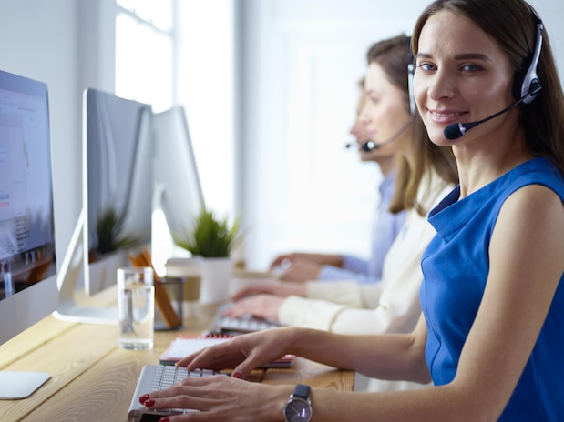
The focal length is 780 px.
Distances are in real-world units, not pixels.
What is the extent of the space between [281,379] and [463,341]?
33cm

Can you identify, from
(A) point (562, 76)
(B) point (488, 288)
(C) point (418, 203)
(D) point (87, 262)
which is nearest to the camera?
(B) point (488, 288)

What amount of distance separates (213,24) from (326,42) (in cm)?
73

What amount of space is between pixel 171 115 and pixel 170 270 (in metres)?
0.49

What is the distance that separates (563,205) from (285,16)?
3491mm

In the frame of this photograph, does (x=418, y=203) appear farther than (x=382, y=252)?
No

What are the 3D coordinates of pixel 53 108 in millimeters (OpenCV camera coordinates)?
(-596, -267, 2023)

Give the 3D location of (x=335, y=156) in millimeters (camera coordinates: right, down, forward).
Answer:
(307, -310, 4438)

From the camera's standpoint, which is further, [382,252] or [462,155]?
[382,252]

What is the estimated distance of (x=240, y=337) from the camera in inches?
52.3

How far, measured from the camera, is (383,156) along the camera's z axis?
2571 mm

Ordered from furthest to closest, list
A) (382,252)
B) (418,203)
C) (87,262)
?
(382,252) > (418,203) > (87,262)

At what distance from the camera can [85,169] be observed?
5.28 feet

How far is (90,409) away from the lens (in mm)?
1136

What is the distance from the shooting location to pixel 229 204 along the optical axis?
4121 millimetres

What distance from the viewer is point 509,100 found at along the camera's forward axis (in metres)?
1.16

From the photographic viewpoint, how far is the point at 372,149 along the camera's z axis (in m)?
2.31

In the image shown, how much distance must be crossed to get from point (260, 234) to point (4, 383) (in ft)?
10.7

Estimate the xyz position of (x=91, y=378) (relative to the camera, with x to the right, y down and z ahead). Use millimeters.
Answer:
(-321, 283, 1307)

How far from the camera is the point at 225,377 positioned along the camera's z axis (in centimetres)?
105

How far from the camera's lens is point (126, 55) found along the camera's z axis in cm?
266

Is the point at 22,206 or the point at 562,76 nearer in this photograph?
the point at 22,206

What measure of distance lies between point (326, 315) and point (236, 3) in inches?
108
